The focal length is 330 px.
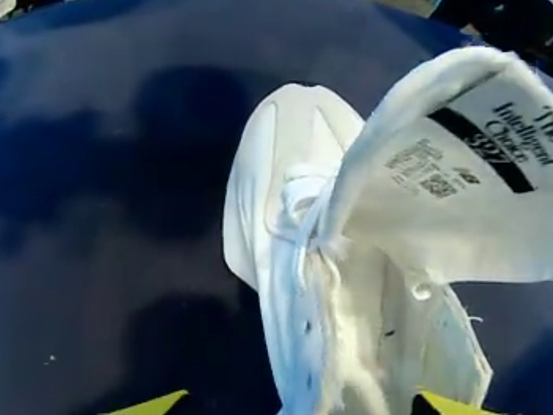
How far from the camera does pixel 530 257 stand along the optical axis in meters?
0.075

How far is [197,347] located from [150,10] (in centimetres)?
33.5

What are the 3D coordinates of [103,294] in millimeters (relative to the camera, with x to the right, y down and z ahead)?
(-111, 50, 186)

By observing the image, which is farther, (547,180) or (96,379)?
(96,379)

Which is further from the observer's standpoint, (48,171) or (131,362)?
(48,171)

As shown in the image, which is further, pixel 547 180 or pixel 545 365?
pixel 545 365

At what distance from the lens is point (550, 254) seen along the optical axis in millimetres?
68

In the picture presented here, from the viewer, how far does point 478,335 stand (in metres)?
0.204

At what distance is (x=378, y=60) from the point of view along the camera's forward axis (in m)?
0.304

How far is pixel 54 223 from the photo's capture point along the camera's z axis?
7.84 inches

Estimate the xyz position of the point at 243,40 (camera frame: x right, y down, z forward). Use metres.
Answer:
(-0.034, -0.160, 0.288)

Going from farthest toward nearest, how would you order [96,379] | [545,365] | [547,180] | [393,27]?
1. [393,27]
2. [545,365]
3. [96,379]
4. [547,180]

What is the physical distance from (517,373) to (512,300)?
6.3 centimetres

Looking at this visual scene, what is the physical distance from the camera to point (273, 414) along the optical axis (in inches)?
6.66

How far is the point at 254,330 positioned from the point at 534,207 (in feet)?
0.538

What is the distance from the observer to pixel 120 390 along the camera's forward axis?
16.3 cm

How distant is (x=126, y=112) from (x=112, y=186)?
0.217 ft

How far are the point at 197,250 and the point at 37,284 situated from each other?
119mm

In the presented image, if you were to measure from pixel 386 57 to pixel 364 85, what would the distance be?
61 mm

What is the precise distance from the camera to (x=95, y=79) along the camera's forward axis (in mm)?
252

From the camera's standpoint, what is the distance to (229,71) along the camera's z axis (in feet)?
0.881

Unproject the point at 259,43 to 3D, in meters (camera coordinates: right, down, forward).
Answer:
(-0.019, -0.156, 0.289)

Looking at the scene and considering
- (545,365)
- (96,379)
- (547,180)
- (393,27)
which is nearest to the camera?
(547,180)
